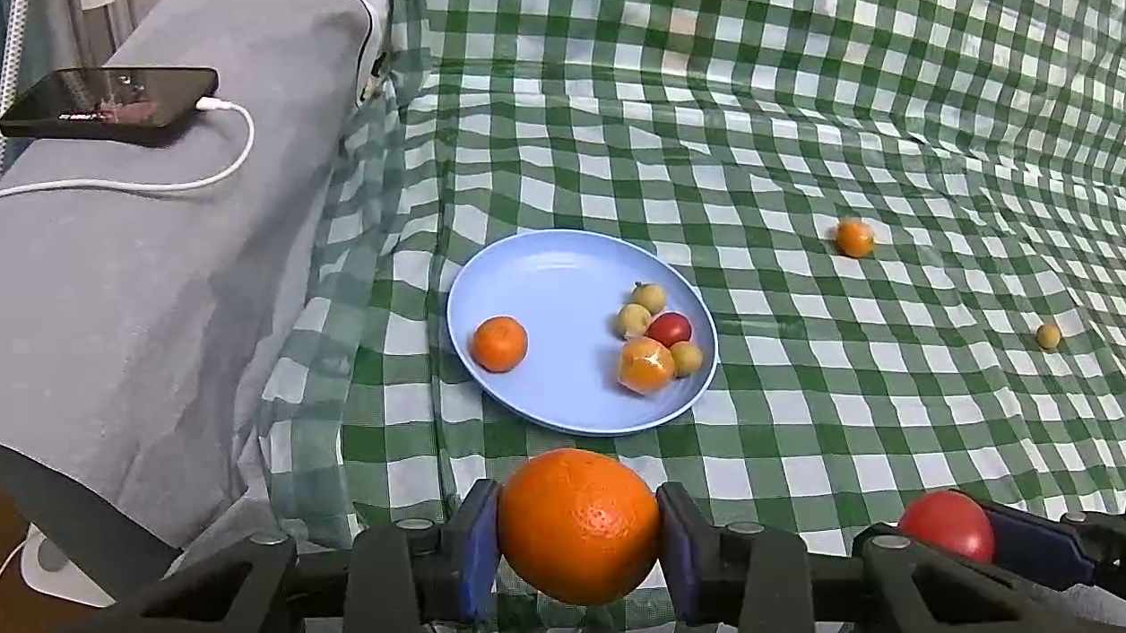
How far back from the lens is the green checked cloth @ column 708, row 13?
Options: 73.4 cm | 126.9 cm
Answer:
73.4 cm
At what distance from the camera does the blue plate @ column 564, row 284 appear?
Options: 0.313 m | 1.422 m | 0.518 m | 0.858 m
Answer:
0.518 m
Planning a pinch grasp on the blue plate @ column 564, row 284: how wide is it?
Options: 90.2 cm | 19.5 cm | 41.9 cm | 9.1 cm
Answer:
19.5 cm
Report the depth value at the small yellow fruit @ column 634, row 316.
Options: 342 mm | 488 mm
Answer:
488 mm
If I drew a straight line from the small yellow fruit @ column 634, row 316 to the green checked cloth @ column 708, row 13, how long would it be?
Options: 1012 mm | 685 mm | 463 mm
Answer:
463 mm
